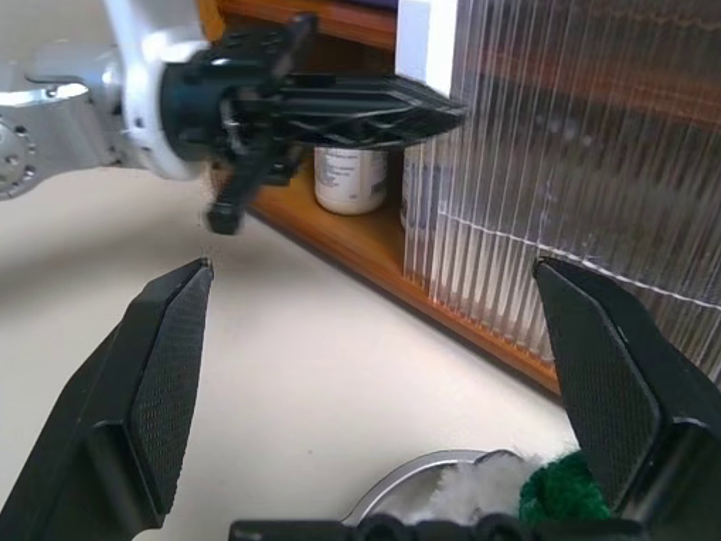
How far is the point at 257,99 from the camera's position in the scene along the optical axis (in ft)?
0.67

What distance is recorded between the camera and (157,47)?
0.682ft

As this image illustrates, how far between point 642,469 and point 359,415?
0.23 m

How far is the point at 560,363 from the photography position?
0.329ft

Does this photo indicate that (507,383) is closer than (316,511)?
No

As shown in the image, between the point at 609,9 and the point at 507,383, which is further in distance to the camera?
the point at 507,383

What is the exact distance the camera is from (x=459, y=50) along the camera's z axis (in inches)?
9.66

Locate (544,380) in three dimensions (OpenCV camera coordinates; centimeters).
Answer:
(9.8, 5.8, 30.6)

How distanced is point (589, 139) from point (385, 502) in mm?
176

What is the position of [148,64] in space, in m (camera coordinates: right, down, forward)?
(-0.081, -0.079, 0.206)

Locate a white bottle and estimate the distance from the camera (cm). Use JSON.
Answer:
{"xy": [349, 179], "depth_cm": 39.6}

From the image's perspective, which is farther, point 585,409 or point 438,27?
point 438,27

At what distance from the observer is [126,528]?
2.91 inches

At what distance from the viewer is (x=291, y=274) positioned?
399mm

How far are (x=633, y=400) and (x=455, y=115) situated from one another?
152 mm

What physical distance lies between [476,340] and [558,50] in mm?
165

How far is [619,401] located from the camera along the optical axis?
7.9 centimetres

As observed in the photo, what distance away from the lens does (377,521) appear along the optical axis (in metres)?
0.06
